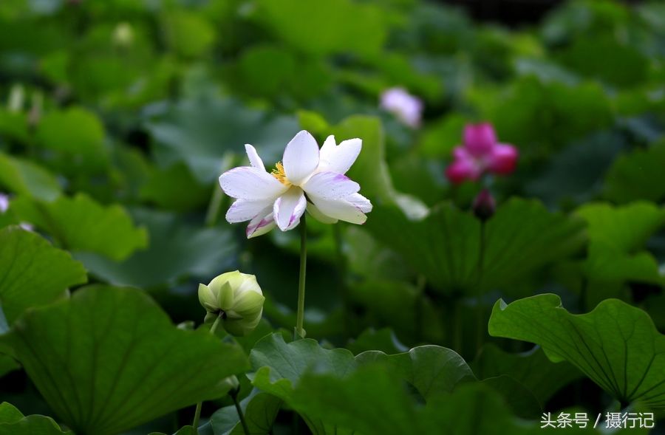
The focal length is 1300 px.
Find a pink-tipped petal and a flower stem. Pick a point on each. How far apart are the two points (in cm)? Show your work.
Pink-tipped petal: at (250, 184), depth ~ 166.9 cm
Flower stem: at (480, 289), depth ~ 228.3 cm
Offset across the image ~ 40.2 cm
Depth offset = 228.3 - 166.9 = 61.4 cm
Distance = sqrt(offset across the image**2 + depth offset**2) = sqrt(40.2**2 + 61.4**2) = 73.4 cm
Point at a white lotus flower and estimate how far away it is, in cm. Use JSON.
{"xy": [296, 186], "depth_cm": 169.4}
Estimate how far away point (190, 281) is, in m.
2.533
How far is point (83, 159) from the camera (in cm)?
313.2
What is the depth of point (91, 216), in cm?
243.7
